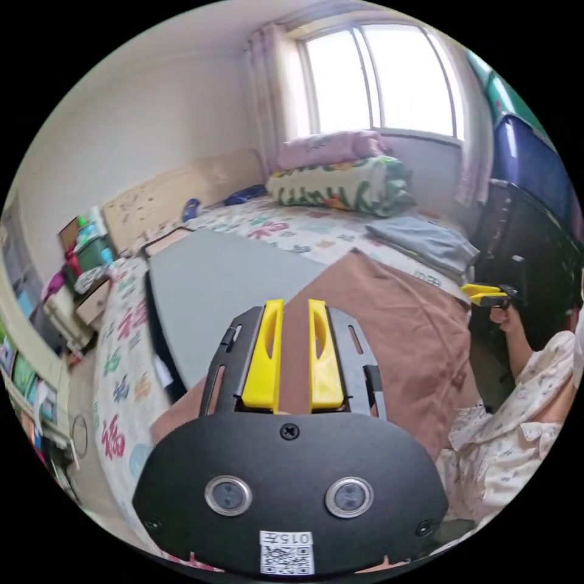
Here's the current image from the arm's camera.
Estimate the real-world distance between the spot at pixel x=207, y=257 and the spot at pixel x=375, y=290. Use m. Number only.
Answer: 0.826
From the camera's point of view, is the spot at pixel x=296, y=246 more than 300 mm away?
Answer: yes
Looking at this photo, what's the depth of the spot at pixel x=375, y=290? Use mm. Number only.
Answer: 463
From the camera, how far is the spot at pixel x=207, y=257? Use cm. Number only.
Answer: 83.8
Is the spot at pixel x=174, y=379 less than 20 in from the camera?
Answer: yes
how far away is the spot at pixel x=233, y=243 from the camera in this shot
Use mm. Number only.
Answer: 908
